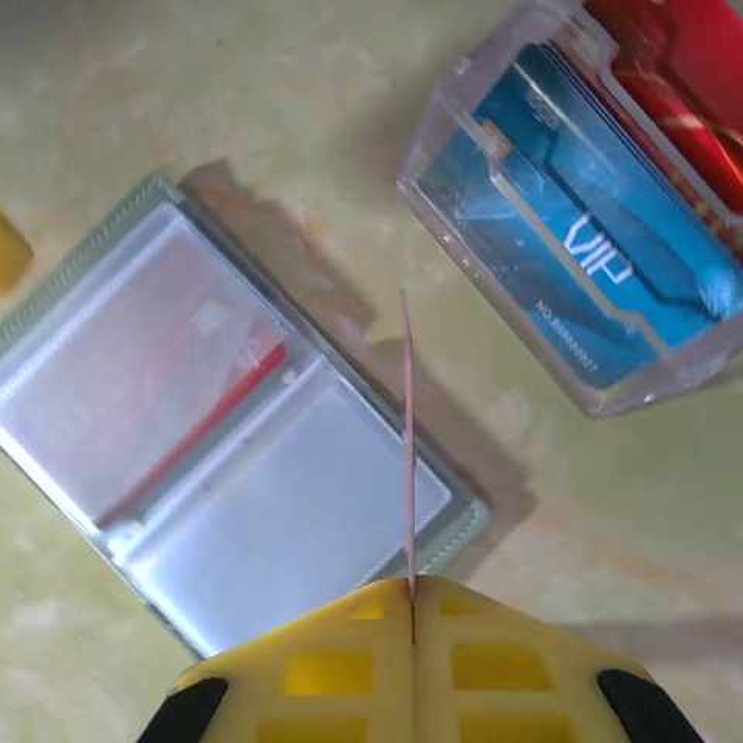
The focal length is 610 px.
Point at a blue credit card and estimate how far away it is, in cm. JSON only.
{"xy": [567, 186], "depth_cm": 16.5}
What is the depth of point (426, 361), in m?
0.201
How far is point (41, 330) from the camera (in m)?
0.198
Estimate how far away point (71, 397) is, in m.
0.196
